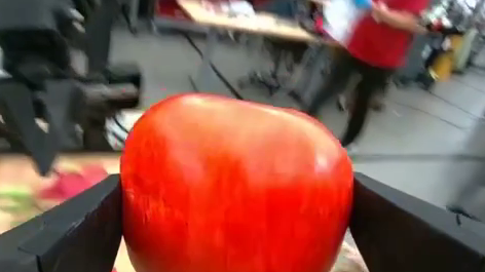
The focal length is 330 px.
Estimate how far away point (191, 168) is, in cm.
8.2
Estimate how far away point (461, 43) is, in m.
4.647
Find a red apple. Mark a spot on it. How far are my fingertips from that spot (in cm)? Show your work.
Where the fingertips would meet: at (233, 185), depth ≈ 10.9 cm
Red apple: at (236, 166), depth ≈ 8.1 cm
Ahead = object depth − fingertip depth = 8.1 − 10.9 = -2.8 cm
Right of the fingertips ≈ -0.2 cm
Down from the fingertips ≈ -0.9 cm
Distance = √(ahead² + right² + down²) = √((-2.8)² + (-0.2)² + (-0.9)²) = 2.9 cm
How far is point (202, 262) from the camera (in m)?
0.081
